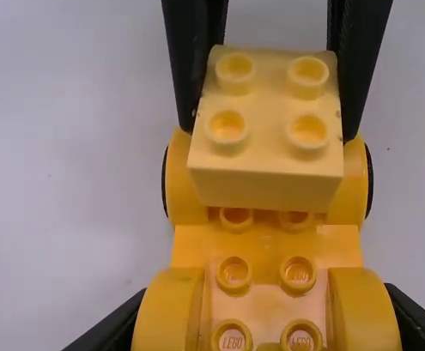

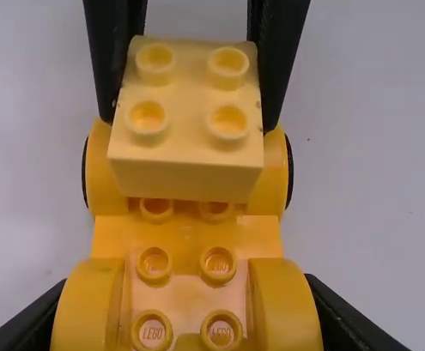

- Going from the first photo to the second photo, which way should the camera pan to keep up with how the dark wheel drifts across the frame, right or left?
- Left.
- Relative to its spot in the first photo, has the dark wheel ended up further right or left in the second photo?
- Left.
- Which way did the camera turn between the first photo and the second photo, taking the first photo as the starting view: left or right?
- Right.
